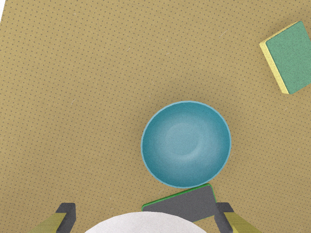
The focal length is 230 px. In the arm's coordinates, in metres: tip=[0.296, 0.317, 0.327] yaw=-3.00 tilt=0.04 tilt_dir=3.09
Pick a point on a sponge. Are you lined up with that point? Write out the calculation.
Sponge: at (289, 57)
Where the gripper would land: (141, 114)
Error right in the image ~ 0.274 m
Error up in the image ~ 0.114 m
Image right, in the arm's axes = (cos(yaw), sin(yaw)) = (cos(-3.00), sin(-3.00)) = (-0.990, -0.141)
Image up, in the arm's axes = (-sin(yaw), cos(yaw)) = (0.141, -0.990)
Move = error right * image right + error up * image up = 0.274 * (-0.990, -0.141) + 0.114 * (0.141, -0.990) = (-0.255, -0.151) m
New position = tip + move = (0.296, 0.317) + (-0.255, -0.151) = (0.041, 0.166) m
Distance to move = sqrt((-0.255)**2 + (-0.151)**2) = 0.296 m
Lined up (within 0.02 m)? 0.296 >= 0.02, so no
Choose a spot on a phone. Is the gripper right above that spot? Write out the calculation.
Phone: at (186, 203)
Where the gripper would land: (141, 114)
Error right in the image ~ 0.099 m
Error up in the image ~ -0.193 m
Image right, in the arm's axes = (cos(yaw), sin(yaw)) = (cos(-3.00), sin(-3.00)) = (-0.990, -0.141)
Image up, in the arm's axes = (-sin(yaw), cos(yaw)) = (0.141, -0.990)
Move = error right * image right + error up * image up = 0.099 * (-0.990, -0.141) + (-0.193) * (0.141, -0.990) = (-0.125, 0.177) m
New position = tip + move = (0.296, 0.317) + (-0.125, 0.177) = (0.171, 0.494) m
Distance to move = sqrt((-0.125)**2 + 0.177**2) = 0.217 m
Lined up (within 0.02 m)? 0.217 >= 0.02, so no
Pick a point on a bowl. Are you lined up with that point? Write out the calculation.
Bowl: at (185, 144)
Where the gripper would land: (141, 114)
Error right in the image ~ 0.092 m
Error up in the image ~ -0.062 m
Image right, in the arm's axes = (cos(yaw), sin(yaw)) = (cos(-3.00), sin(-3.00)) = (-0.990, -0.141)
Image up, in the arm's axes = (-sin(yaw), cos(yaw)) = (0.141, -0.990)
Move = error right * image right + error up * image up = 0.092 * (-0.990, -0.141) + (-0.062) * (0.141, -0.990) = (-0.100, 0.048) m
New position = tip + move = (0.296, 0.317) + (-0.100, 0.048) = (0.196, 0.365) m
Distance to move = sqrt((-0.100)**2 + 0.048**2) = 0.111 m
Lined up (within 0.02 m)? 0.111 >= 0.02, so no
